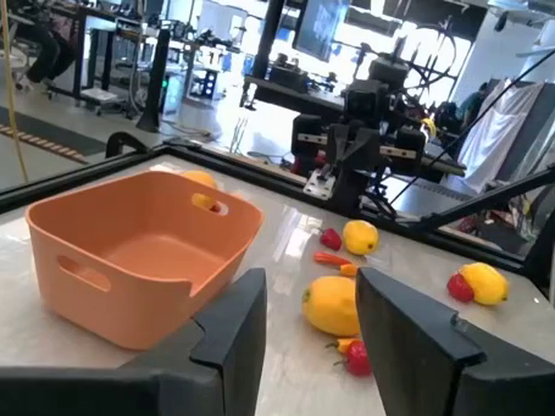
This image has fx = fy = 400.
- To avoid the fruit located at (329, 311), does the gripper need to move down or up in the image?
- Up
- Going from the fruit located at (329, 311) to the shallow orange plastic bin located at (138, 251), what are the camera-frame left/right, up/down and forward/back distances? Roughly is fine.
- 20 cm left, 5 cm up and 6 cm forward
